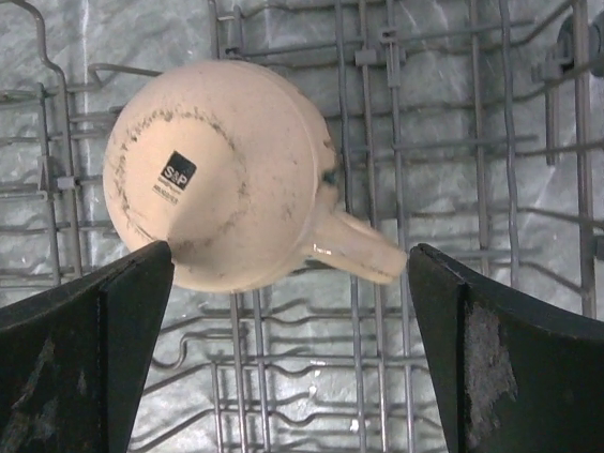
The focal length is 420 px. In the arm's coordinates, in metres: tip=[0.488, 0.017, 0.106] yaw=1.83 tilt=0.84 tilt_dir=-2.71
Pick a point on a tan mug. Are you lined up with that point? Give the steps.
Tan mug: pixel (220, 168)
Where the gripper would land if it went straight down: (300, 245)
Gap right in the picture ~ -0.027 m
Gap up in the picture ~ 0.028 m
Picture right, in the arm's axes = (cos(yaw), sin(yaw)) = (cos(1.83), sin(1.83)) = (-0.256, 0.967)
Picture up, in the arm's axes = (-sin(yaw), cos(yaw)) = (-0.967, -0.256)
Move = gap right * picture right + gap up * picture up = -0.027 * (-0.256, 0.967) + 0.028 * (-0.967, -0.256) = (-0.020, -0.033) m
New position = tip + move = (0.488, 0.017) + (-0.020, -0.033) = (0.468, -0.016) m
Distance to move = sqrt((-0.020)**2 + (-0.033)**2) = 0.039 m
Lined up (within 0.02 m)? 0.039 >= 0.02, so no
